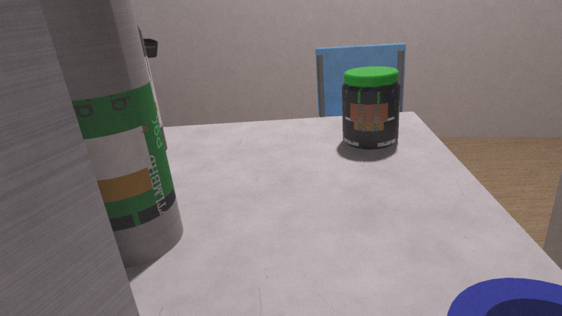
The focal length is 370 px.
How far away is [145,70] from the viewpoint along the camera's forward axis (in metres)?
0.311

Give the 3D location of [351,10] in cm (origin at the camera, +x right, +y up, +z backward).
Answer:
(50.9, 106.1, -264.7)

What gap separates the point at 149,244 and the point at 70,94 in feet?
0.472

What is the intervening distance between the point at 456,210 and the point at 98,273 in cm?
32.5

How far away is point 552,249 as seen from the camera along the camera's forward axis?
2.494ft

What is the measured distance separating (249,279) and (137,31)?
0.224 m

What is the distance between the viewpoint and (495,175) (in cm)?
221.1

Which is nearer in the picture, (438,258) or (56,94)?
(56,94)

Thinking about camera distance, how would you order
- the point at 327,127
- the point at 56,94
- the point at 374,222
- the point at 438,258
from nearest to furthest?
the point at 56,94 < the point at 438,258 < the point at 374,222 < the point at 327,127

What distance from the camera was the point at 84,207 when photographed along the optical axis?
217 millimetres

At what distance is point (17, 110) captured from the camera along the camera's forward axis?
17.8 cm

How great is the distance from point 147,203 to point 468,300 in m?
0.257

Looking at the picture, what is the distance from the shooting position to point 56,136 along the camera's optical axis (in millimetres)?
197

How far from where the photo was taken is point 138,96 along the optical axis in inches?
11.72

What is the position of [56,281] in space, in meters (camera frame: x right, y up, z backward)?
(-0.125, -0.069, -0.204)

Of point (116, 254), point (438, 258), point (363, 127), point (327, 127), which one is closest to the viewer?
point (116, 254)

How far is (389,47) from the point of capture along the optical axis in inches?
67.30

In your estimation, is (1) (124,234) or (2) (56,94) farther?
(1) (124,234)

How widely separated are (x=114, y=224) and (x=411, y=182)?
0.321 metres

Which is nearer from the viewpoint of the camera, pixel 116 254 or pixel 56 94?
pixel 56 94

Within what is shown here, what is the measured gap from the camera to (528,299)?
0.762ft

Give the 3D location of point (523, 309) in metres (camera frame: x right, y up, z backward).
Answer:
(0.156, -0.097, -0.236)

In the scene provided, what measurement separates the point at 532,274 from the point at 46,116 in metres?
0.348
